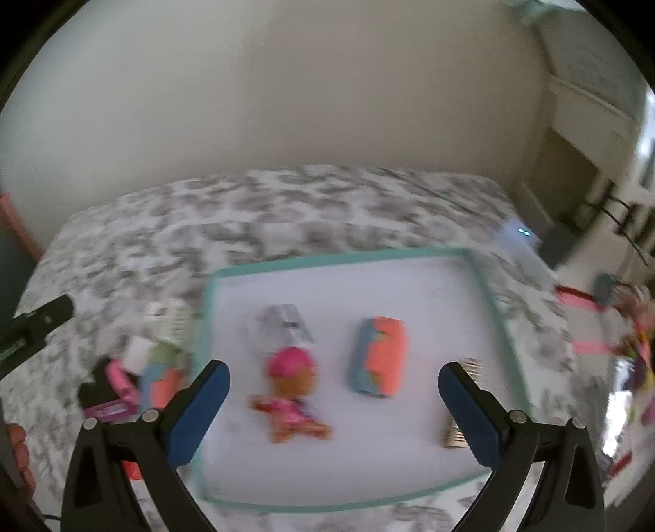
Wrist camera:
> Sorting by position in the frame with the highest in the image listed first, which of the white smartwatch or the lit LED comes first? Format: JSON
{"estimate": "the lit LED"}
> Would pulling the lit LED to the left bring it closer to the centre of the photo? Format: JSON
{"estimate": "yes"}
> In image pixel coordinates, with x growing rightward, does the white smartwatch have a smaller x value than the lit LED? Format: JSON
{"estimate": "yes"}
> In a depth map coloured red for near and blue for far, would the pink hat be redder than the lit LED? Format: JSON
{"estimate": "yes"}
